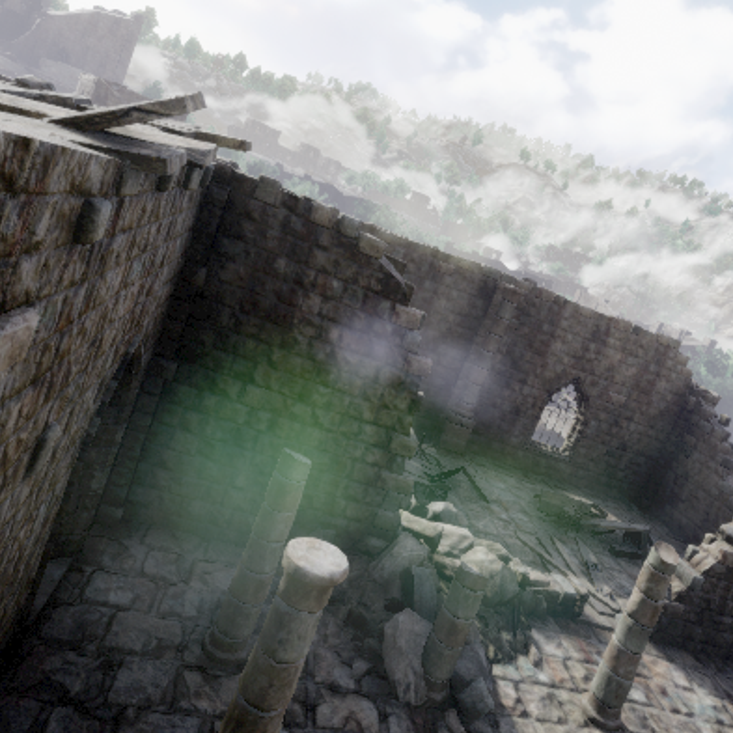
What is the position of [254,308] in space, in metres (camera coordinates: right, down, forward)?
(-2.07, -1.17, 11.59)

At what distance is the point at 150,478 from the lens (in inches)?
481

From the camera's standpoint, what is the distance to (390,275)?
1156cm

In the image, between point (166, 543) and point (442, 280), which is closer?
point (166, 543)

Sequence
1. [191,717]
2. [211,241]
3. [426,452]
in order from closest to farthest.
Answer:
1. [191,717]
2. [211,241]
3. [426,452]

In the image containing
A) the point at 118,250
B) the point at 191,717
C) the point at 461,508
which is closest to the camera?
the point at 118,250

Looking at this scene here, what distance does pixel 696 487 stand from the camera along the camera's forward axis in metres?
22.5

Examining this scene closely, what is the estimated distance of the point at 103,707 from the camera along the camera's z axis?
8.79 metres

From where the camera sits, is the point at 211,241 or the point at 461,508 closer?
the point at 211,241

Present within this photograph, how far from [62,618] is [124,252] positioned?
238 inches

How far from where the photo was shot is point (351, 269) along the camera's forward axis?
453 inches

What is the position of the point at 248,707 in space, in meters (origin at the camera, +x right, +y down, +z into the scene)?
(-1.03, 3.09, 6.17)

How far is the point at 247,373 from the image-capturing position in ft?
39.0

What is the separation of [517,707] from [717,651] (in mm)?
7232

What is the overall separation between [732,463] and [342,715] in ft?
58.7

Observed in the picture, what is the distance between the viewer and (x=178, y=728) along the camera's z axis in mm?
8830

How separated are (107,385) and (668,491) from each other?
22.5 m

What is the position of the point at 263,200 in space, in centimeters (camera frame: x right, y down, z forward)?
(-186, -313, 1102)

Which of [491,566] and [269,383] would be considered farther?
[491,566]

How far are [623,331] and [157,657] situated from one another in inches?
762

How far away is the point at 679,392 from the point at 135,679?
21939mm

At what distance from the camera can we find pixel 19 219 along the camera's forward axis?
3.74 m

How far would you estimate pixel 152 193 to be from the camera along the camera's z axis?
692 centimetres
